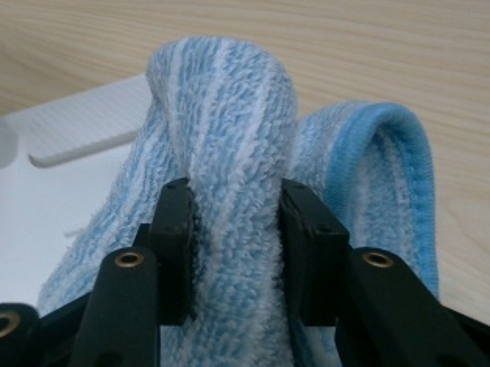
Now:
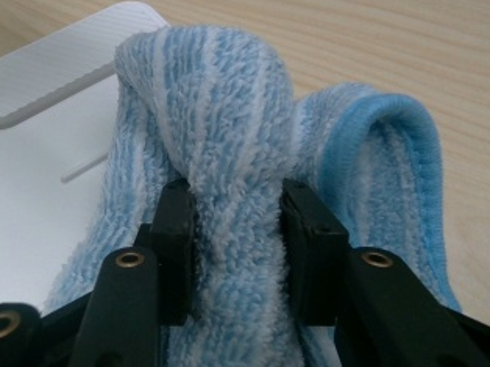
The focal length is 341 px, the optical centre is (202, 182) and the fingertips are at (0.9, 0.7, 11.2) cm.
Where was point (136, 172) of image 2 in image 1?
[139, 171]
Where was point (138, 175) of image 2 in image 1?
[142, 176]
